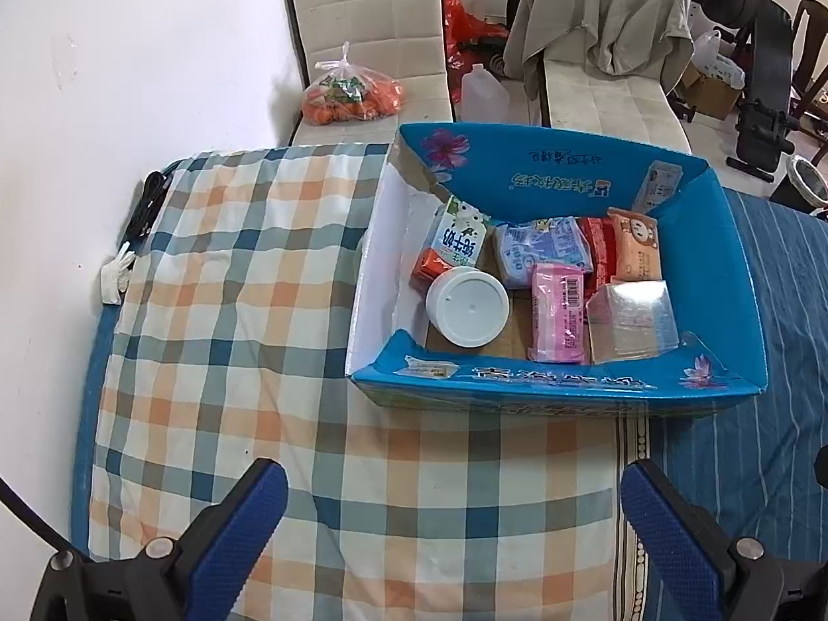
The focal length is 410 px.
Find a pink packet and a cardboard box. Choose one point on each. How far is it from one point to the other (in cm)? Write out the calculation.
Pink packet: at (557, 284), depth ≈ 36.6 cm
Cardboard box: at (517, 173), depth ≈ 37.5 cm
Offset in the image plane ≈ 11.7 cm
Depth offset = 37.5 − 36.6 = 0.9 cm
Total distance = √(offset in the image plane² + depth offset²) = √(11.7² + 0.9²) = 11.7 cm
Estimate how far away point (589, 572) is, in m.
0.31
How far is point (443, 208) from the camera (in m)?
0.38
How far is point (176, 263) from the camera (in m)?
0.41
